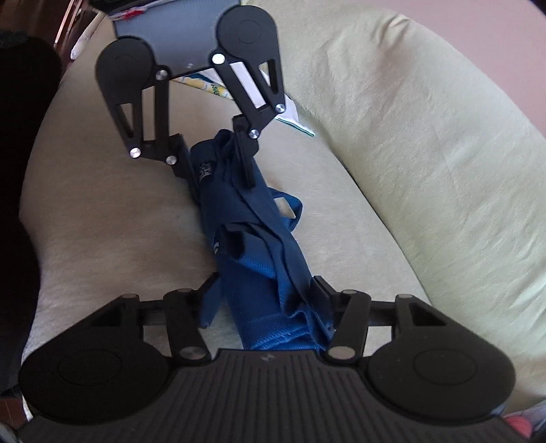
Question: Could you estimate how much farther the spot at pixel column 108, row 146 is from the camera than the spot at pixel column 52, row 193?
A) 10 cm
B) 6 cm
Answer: B) 6 cm

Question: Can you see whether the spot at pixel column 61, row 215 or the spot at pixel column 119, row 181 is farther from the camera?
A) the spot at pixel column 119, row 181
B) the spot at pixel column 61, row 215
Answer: A) the spot at pixel column 119, row 181

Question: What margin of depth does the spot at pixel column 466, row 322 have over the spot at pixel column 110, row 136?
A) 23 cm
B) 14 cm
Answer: B) 14 cm

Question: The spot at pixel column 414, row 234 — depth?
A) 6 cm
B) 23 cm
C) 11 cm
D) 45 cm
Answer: D) 45 cm

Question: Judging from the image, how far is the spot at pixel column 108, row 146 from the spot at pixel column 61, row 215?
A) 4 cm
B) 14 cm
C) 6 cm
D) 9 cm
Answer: D) 9 cm

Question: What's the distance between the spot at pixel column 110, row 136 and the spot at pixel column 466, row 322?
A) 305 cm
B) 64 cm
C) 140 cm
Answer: B) 64 cm

